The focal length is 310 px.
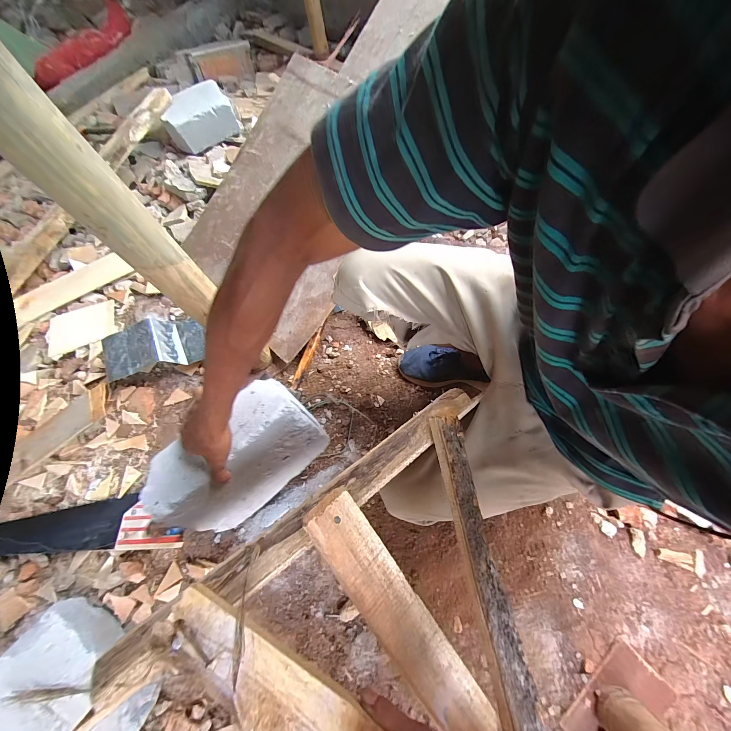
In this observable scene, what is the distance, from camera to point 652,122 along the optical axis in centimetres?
12.0

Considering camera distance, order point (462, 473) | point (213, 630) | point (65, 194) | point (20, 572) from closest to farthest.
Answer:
point (213, 630) → point (65, 194) → point (462, 473) → point (20, 572)

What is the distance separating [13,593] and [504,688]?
0.882 m

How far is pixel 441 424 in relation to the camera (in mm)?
439

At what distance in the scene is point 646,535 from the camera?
66.2cm

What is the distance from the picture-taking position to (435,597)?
60.1 cm

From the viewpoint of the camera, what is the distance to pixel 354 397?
73.5 cm

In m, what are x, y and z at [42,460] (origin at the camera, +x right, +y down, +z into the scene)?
(-0.691, 0.204, 0.665)

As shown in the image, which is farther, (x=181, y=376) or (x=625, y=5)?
(x=181, y=376)

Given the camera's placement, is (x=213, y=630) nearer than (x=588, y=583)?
Yes

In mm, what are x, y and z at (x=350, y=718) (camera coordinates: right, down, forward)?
(-13, 315, 277)

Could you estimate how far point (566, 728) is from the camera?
1.789 feet

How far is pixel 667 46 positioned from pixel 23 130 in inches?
17.11

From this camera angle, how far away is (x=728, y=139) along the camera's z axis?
107mm

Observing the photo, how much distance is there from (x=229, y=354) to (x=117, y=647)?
290 mm

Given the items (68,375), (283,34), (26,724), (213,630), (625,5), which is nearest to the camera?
(625,5)

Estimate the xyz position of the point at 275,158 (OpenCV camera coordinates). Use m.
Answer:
(-0.230, -0.529, 0.791)

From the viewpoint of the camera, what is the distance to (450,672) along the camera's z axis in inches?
13.76

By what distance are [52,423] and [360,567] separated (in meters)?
0.791

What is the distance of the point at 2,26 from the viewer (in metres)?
1.426

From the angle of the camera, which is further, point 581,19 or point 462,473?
point 462,473

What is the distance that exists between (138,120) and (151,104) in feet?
0.215

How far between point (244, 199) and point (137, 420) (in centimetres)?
60.9
